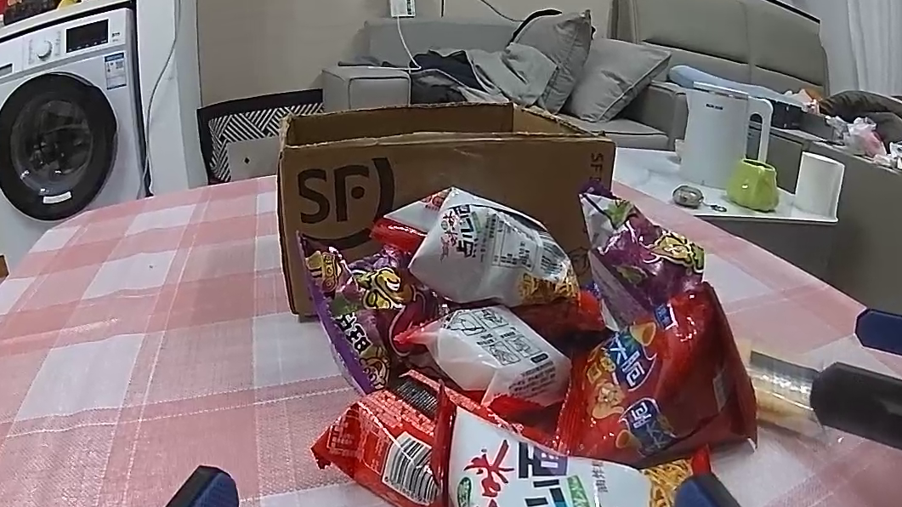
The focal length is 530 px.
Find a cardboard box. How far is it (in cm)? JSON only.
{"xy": [358, 165], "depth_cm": 29.5}
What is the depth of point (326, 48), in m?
2.299
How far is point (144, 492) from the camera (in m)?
0.199
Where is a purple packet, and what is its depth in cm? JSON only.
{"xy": [646, 264], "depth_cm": 24.1}
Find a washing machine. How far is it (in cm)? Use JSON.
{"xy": [55, 92], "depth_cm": 132.2}
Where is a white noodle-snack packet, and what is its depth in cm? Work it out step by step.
Location: (485, 350)
Edges: (441, 317), (557, 401)
Span in the image = sqrt((557 - 441)^2 + (401 - 317)^2) = 143 px
Real span: about 6.8 cm
Depth = focal length * real span / span in the image = 530 * 6.8 / 143 = 25.2 cm
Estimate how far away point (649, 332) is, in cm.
21.6
